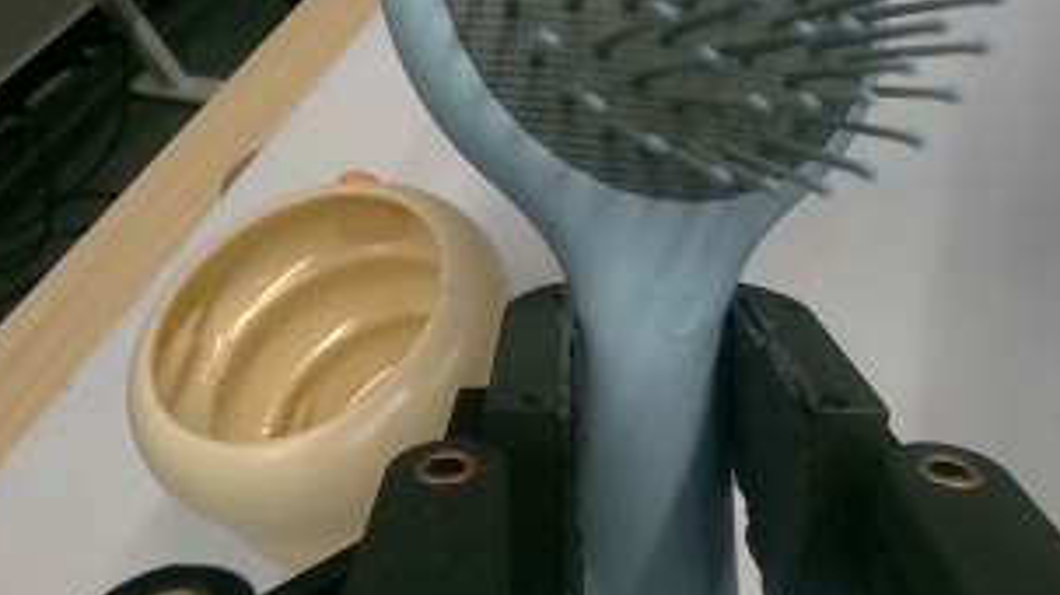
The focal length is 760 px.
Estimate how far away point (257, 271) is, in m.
0.228
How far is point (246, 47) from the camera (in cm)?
179.1
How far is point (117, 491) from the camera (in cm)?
28.8
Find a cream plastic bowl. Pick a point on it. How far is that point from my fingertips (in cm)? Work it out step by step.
Where the fingertips would meet: pixel (649, 351), depth ≈ 11.4 cm
Cream plastic bowl: pixel (306, 362), depth ≈ 25.6 cm
Ahead = object depth − fingertip depth = 25.6 − 11.4 = 14.2 cm
Right of the fingertips ≈ -10.3 cm
Down from the fingertips ≈ 1.3 cm
Distance = √(ahead² + right² + down²) = √(14.2² + (-10.3)² + 1.3²) = 17.6 cm
